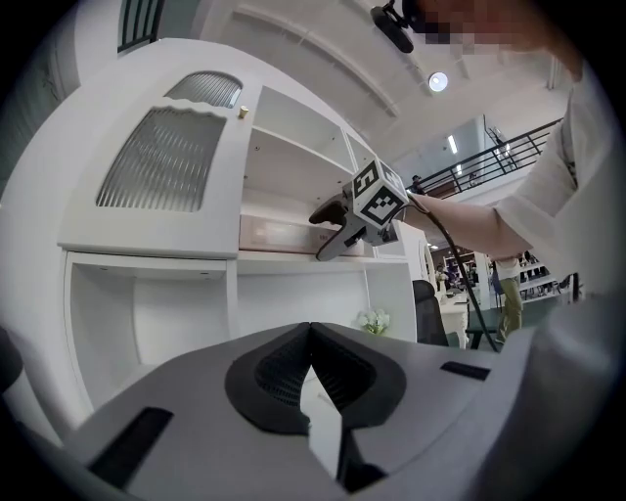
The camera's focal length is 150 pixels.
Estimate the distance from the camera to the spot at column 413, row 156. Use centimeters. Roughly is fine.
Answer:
395 cm
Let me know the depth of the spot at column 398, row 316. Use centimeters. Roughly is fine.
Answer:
60 cm
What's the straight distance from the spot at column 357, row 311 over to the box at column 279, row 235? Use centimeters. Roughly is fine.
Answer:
60 cm
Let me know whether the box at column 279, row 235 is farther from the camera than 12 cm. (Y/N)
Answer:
Y
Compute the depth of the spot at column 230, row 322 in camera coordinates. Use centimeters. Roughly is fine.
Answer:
17 cm
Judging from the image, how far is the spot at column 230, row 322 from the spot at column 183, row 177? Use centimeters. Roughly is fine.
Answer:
22 cm
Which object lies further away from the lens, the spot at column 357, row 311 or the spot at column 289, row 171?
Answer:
The spot at column 357, row 311
